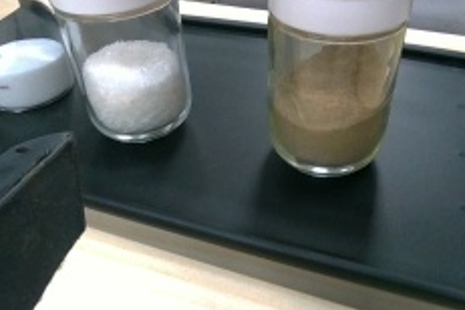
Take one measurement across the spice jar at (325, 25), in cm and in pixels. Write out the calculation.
Actual size ~ 5.5 cm
Edges: (268, 25), (405, 27)
Apparent size = sqrt((405 - 268)**2 + (27 - 25)**2) = 137 px
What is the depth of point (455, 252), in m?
0.18
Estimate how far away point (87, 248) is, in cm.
20.4
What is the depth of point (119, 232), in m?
0.21
